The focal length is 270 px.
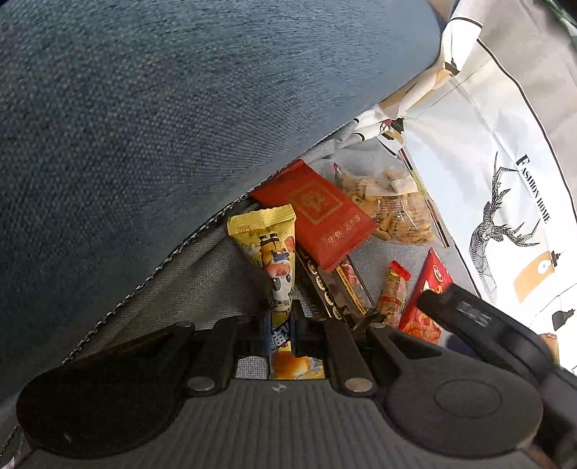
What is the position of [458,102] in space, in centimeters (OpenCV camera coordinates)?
(26.7, -20.7, 30.0)

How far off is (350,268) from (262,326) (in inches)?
4.95

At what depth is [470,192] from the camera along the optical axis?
0.339 metres

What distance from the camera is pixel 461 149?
0.325 metres

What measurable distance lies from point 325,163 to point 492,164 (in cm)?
30.6

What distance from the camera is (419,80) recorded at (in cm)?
23.8

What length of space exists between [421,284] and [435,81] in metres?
0.227

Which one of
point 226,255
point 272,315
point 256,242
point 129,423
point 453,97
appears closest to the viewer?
point 129,423

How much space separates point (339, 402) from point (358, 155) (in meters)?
0.251

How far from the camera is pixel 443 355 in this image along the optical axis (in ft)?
0.214

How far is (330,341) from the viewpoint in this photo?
0.083 m

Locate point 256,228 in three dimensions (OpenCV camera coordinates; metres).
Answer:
(-0.014, -0.006, 0.152)

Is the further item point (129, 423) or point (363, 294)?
point (363, 294)

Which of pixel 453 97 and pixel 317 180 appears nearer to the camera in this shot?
pixel 317 180

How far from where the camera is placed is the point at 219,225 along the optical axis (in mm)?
179

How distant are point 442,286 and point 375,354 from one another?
0.239 metres

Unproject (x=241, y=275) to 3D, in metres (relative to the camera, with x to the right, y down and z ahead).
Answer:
(-0.027, 0.024, 0.177)

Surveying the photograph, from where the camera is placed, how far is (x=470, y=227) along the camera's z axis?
1.119 feet

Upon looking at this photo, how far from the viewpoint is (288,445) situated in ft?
0.136

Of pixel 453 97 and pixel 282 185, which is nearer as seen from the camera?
pixel 282 185

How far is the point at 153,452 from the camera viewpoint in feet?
0.115

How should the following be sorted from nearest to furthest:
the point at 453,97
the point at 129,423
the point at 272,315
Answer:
the point at 129,423 < the point at 272,315 < the point at 453,97

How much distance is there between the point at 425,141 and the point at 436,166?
1.60 inches
